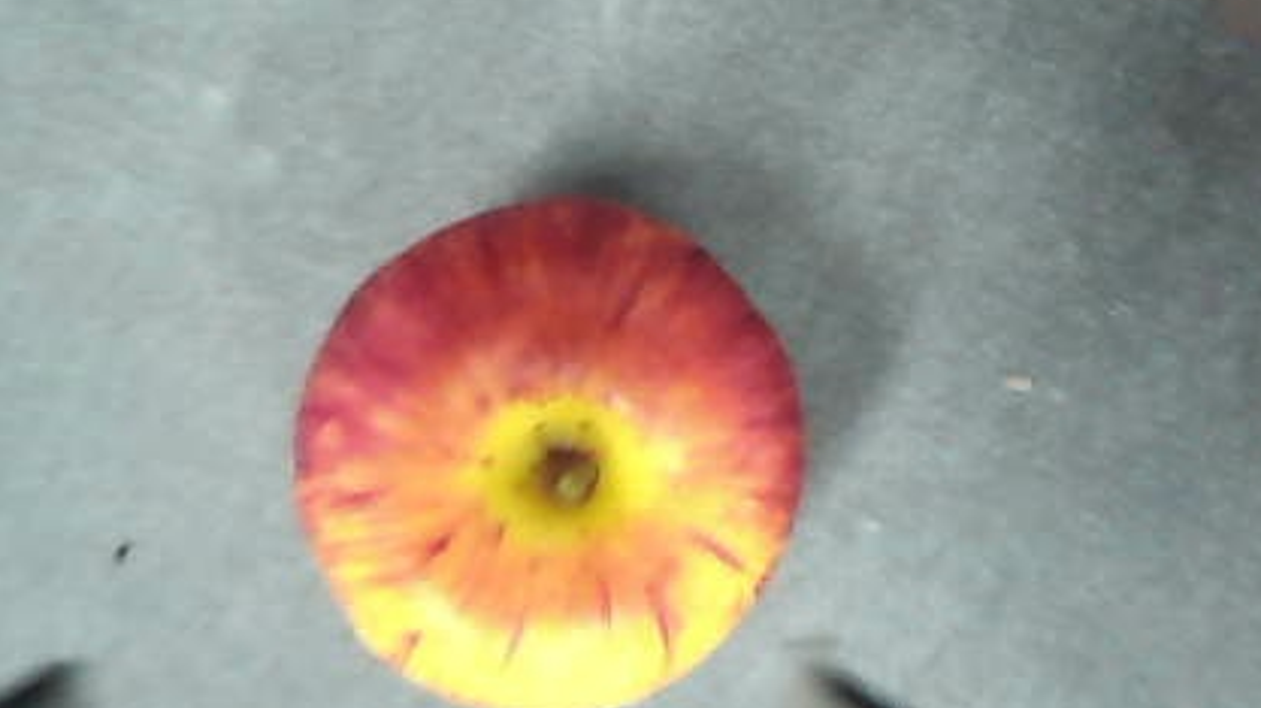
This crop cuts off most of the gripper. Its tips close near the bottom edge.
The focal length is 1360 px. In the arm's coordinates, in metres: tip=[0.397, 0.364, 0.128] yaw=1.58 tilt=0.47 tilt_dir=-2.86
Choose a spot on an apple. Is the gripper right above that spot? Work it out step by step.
Apple: at (551, 443)
Where the gripper would land: (494, 657)
Offset right in the picture: about 0.008 m
Offset up in the picture: about 0.028 m
Picture right, in the arm's axes = (cos(yaw), sin(yaw)) = (cos(1.58), sin(1.58)) = (-0.009, 1.000)
Picture up, in the arm's axes = (-sin(yaw), cos(yaw)) = (-1.000, -0.009)
Move = offset right * picture right + offset up * picture up = 0.008 * (-0.009, 1.000) + 0.028 * (-1.000, -0.009) = (-0.028, 0.008) m
New position = tip + move = (0.397, 0.364) + (-0.028, 0.008) = (0.369, 0.372) m
Length of the move = sqrt((-0.028)^2 + 0.008^2) = 0.029 m
Lined up (within 0.02 m)? 0.029 >= 0.02, so no
